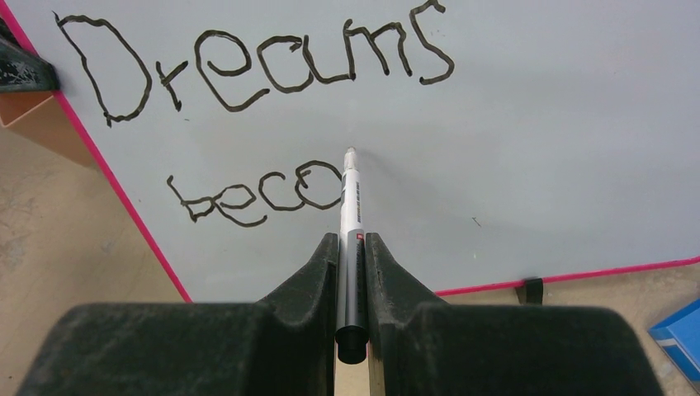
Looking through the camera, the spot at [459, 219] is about 0.249 m away.
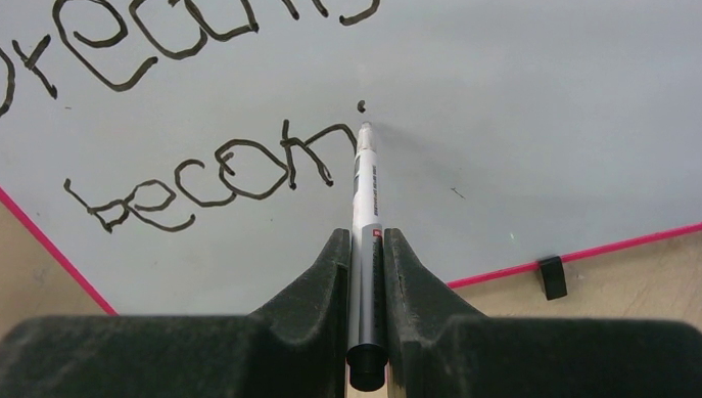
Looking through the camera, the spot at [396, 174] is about 0.232 m away.
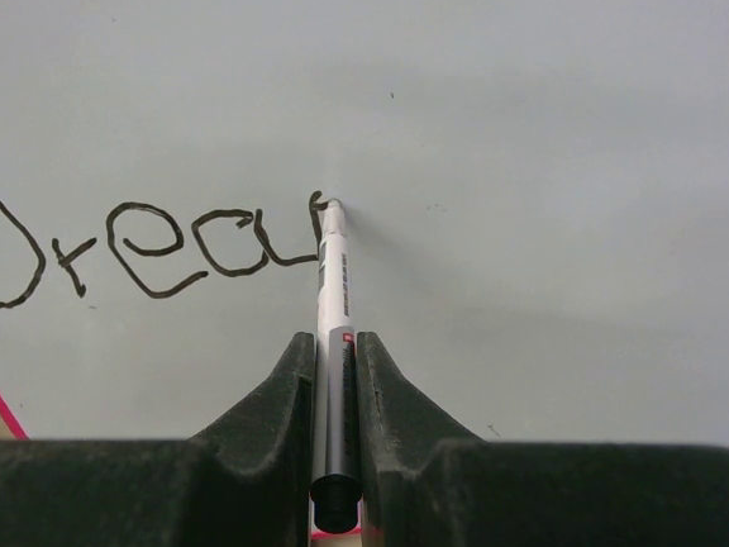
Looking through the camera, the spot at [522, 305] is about 0.237 m away.
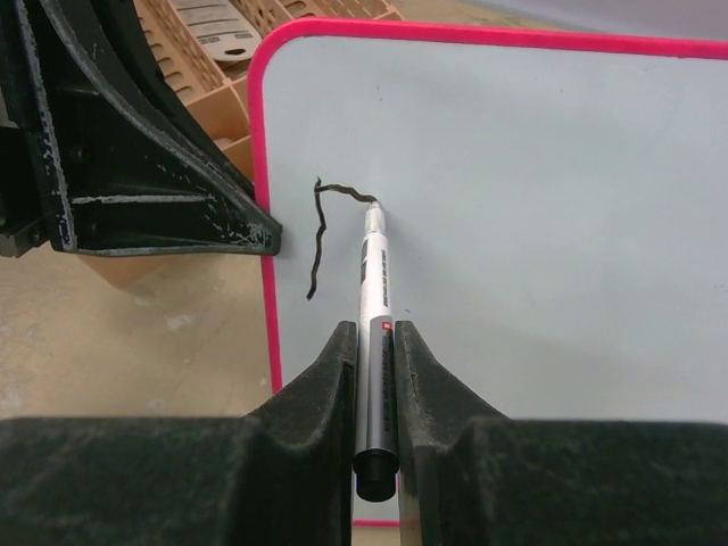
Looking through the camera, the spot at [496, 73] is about 0.187 m away.
